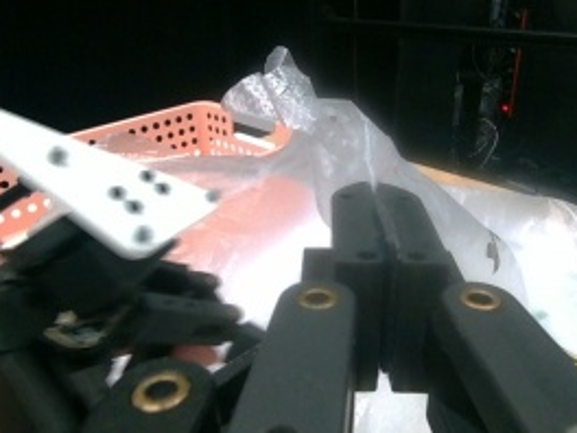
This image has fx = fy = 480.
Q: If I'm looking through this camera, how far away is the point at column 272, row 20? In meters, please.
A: 1.48 meters.
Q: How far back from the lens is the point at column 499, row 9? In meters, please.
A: 1.81 meters.
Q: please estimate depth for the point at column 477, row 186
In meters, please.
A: 0.52 meters.
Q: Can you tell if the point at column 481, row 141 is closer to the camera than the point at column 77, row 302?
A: No.
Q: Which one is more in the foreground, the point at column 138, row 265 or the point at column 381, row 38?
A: The point at column 138, row 265.
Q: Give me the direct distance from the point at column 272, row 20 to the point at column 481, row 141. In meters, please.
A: 0.95 meters.
